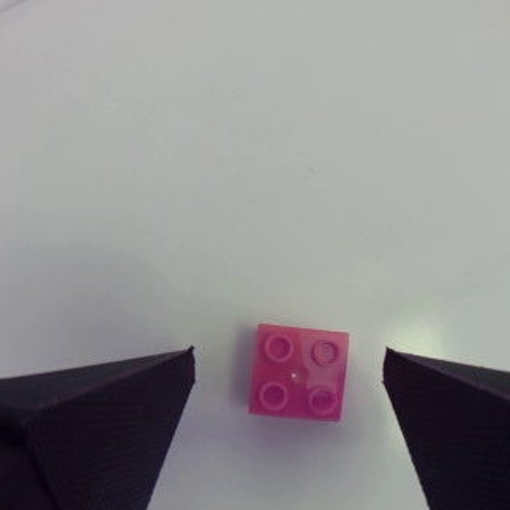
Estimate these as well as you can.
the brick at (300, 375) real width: 3.1 centimeters.
